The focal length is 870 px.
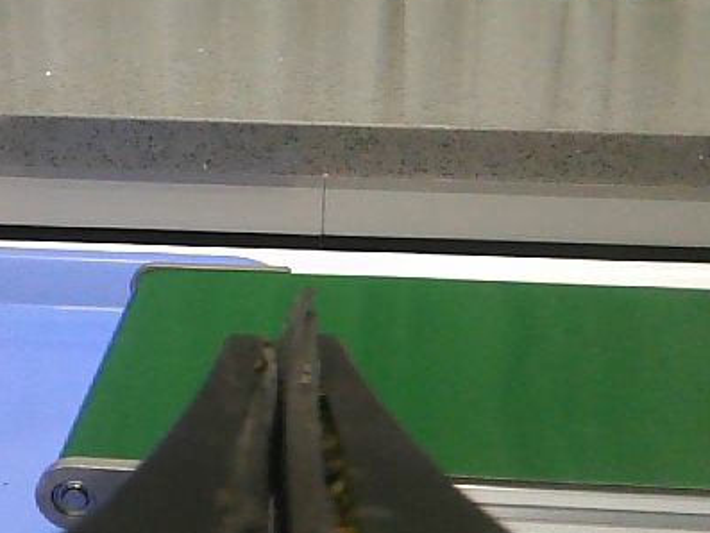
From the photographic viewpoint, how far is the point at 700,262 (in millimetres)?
667

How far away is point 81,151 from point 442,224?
0.262 m

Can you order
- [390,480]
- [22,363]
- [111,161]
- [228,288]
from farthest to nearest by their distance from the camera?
[111,161] → [22,363] → [228,288] → [390,480]

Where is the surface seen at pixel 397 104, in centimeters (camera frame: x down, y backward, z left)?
(-11.9, -64.4, -3.2)

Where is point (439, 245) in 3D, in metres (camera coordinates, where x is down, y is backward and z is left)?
(-0.015, -0.652, -0.061)

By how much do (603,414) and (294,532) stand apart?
291 millimetres

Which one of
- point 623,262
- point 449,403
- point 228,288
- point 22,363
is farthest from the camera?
point 623,262

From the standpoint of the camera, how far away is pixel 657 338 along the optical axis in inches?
16.18

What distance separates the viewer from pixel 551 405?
0.358 meters

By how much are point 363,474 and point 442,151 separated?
0.536 metres

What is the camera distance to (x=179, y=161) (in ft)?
1.967

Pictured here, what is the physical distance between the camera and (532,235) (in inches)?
25.52

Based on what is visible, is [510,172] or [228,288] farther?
[510,172]

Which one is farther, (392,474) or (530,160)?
(530,160)

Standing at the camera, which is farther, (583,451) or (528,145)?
(528,145)

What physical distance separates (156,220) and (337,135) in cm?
14.7

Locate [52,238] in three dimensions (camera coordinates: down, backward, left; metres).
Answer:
(-0.020, -0.626, 0.220)

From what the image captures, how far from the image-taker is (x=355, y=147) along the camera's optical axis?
0.601 metres

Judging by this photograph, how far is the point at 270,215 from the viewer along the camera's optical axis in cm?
63.0

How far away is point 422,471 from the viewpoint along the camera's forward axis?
3.34 inches

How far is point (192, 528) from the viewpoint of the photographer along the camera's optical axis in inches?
2.85

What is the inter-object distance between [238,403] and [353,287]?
1.112 ft

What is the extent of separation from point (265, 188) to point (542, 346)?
0.911 ft
